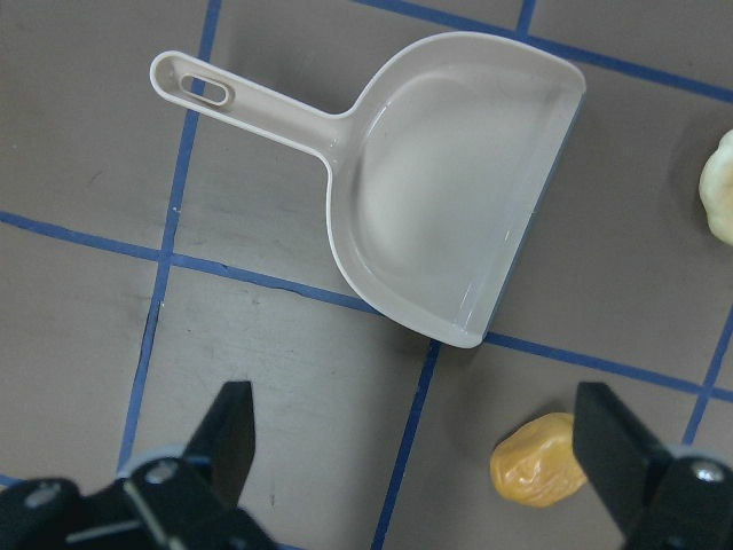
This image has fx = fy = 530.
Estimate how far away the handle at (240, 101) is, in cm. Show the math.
Real size ≈ 15.3 cm
Endpoints: (151, 65), (342, 144)
Size in pixels = √((342 - 151)² + (144 - 65)²) = 207 px
Depth = focal length × real size / size in pixels = 530 × 15.3 / 207 = 39.2 cm
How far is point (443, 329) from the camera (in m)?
0.457
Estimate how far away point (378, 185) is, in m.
0.442
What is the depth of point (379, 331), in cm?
45.0
